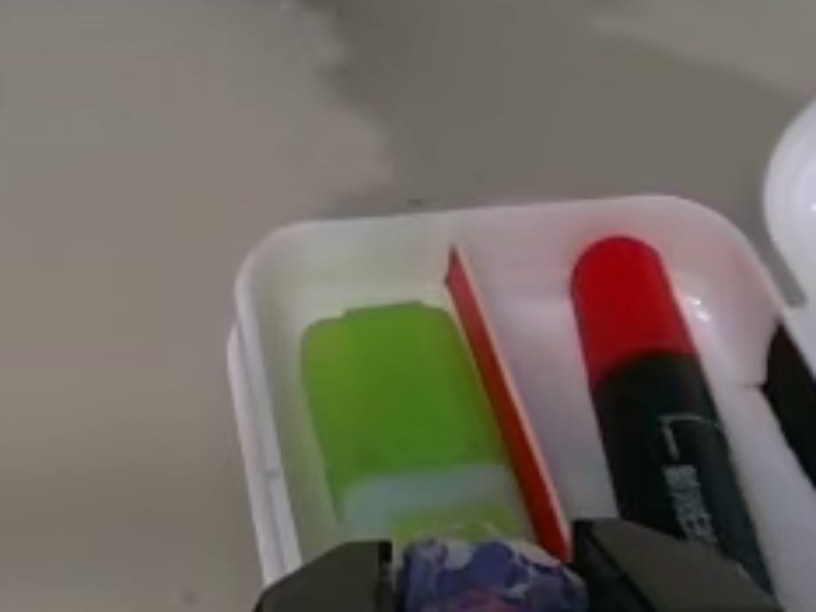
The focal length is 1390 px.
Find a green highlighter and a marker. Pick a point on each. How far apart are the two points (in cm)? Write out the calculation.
Green highlighter: pixel (397, 396), depth: about 20.4 cm
Marker: pixel (677, 484), depth: about 19.1 cm
Gap across the image: about 4.0 cm
Depth gap = 20.4 - 19.1 = 1.3 cm
Distance = sqrt(gap across the image^2 + depth gap^2) = sqrt(4.0^2 + 1.3^2) = 4.2 cm
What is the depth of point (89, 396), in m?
0.228
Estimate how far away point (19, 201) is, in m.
0.263
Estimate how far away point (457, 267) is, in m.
0.225
